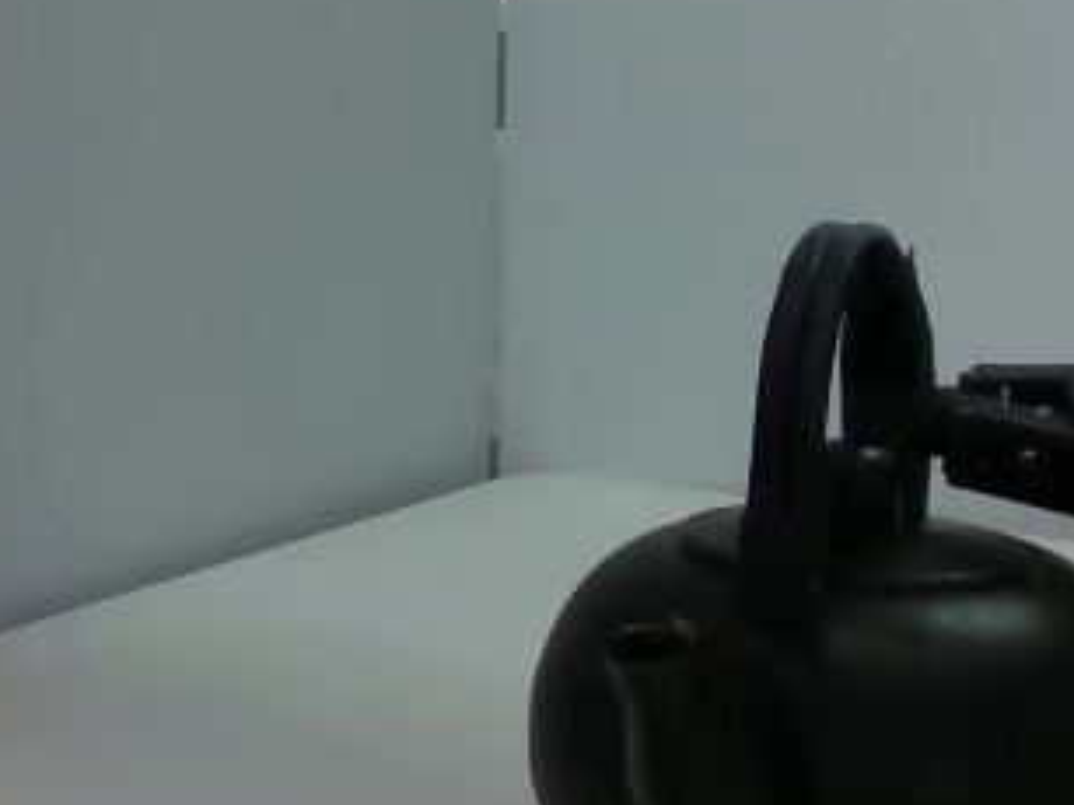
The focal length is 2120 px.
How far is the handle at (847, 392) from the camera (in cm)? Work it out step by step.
Actual size ≈ 7.2 cm
Edge pixels: (830, 547), (866, 224)
Apparent size = sqrt((866 - 830)^2 + (547 - 224)^2) = 325 px
Distance from the camera = focal length * actual size / apparent size = 2120 * 7.2 / 325 = 47.0 cm
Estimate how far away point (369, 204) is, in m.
0.896
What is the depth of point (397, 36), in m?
0.905
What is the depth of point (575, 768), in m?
0.438
